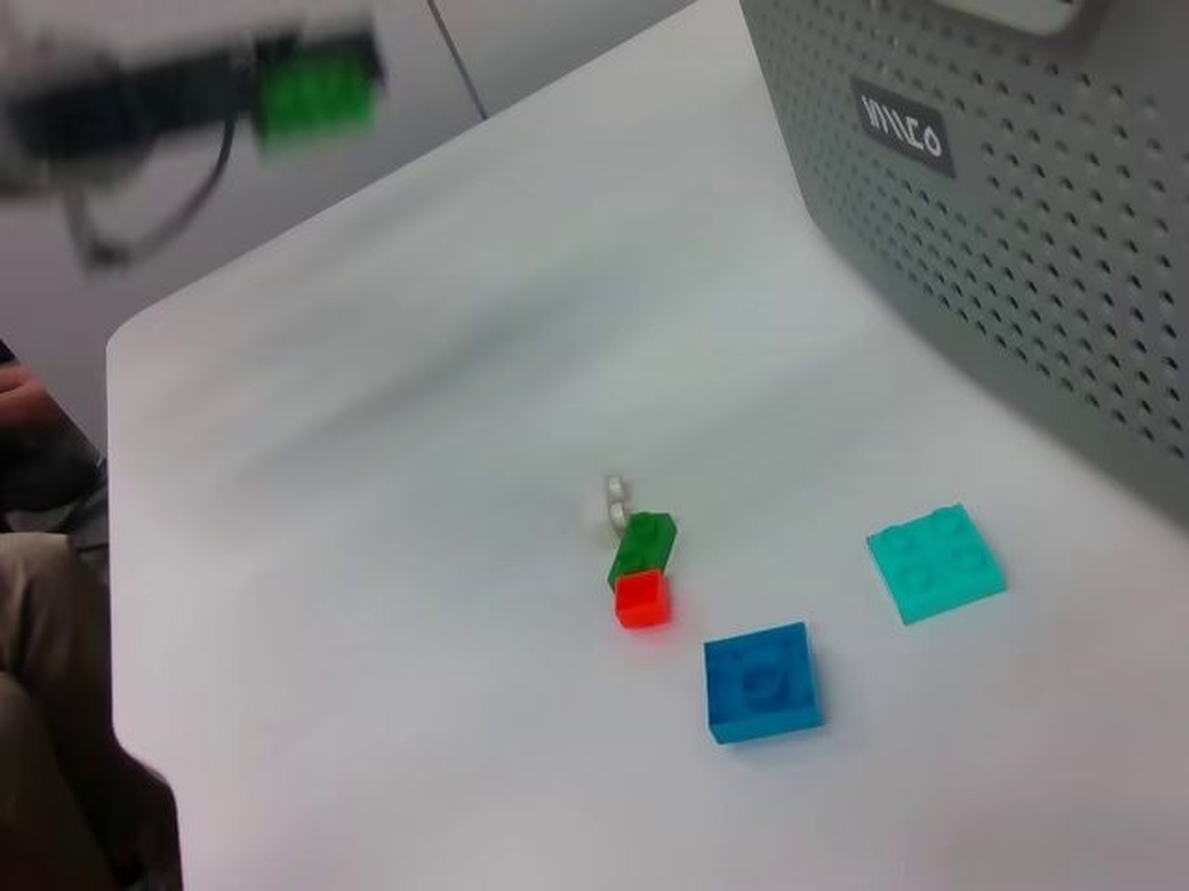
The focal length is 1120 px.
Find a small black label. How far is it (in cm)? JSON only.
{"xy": [898, 121], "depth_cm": 35.6}
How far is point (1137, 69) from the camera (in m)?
0.238
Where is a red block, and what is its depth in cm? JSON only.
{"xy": [641, 594], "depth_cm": 37.9}
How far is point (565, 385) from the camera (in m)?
0.510
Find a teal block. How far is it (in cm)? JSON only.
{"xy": [935, 561], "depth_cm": 34.6}
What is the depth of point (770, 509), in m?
0.403
